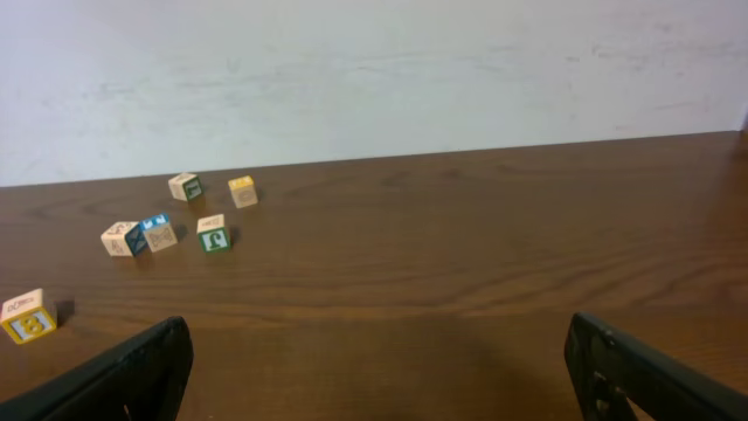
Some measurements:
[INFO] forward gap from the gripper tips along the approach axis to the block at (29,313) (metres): 0.185
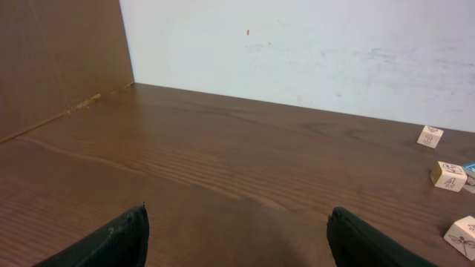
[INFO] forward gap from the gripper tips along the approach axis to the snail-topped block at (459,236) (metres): 0.120
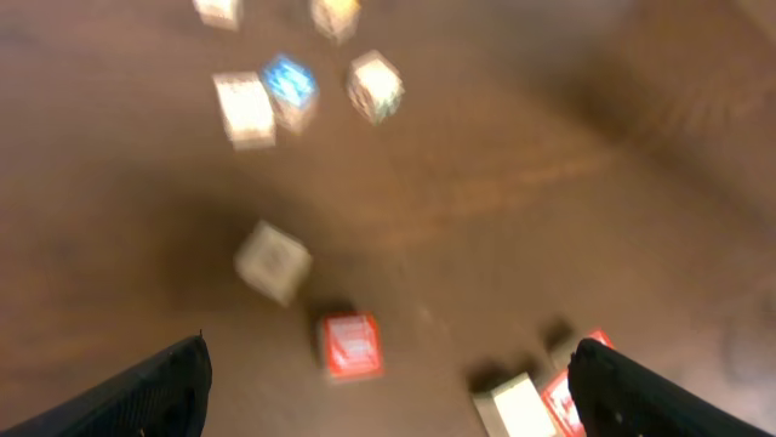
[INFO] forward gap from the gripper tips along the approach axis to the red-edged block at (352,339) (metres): 0.103
